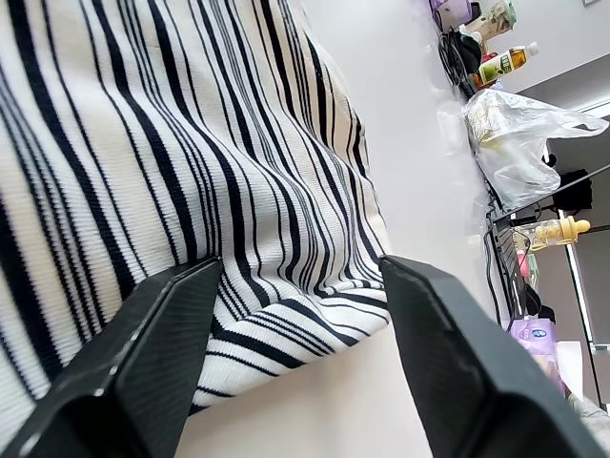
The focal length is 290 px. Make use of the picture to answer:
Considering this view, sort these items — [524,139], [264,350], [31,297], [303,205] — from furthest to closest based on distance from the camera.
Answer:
1. [524,139]
2. [303,205]
3. [264,350]
4. [31,297]

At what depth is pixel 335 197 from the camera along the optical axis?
0.498 ft

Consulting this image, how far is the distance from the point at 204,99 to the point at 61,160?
0.168 ft

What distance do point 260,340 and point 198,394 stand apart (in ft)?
0.076

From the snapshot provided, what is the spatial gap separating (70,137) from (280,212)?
66mm

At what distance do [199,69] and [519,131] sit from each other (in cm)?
69.2

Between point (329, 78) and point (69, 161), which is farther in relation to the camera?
point (329, 78)

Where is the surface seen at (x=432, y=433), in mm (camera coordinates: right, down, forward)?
(30, 44, 67)

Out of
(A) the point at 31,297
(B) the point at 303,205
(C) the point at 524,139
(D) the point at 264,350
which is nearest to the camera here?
(A) the point at 31,297

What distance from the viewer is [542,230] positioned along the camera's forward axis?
85.9cm

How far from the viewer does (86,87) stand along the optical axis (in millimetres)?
75

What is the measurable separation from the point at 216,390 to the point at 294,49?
0.155 metres

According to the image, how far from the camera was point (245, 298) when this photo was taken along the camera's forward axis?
0.324 ft

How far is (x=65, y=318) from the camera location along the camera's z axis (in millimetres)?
66

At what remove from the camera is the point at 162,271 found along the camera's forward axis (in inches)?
3.16

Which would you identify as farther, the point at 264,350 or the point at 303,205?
the point at 303,205

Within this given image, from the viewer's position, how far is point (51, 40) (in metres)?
0.071

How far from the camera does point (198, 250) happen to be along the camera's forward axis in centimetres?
9.2

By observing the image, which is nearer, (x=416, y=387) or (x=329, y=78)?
(x=416, y=387)

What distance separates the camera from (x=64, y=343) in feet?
0.213

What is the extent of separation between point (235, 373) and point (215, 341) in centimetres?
1.2

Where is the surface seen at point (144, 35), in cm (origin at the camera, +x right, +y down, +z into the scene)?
(-4.9, -6.5, 8.9)

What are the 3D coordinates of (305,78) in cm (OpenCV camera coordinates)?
(0.1, -8.7, 15.0)
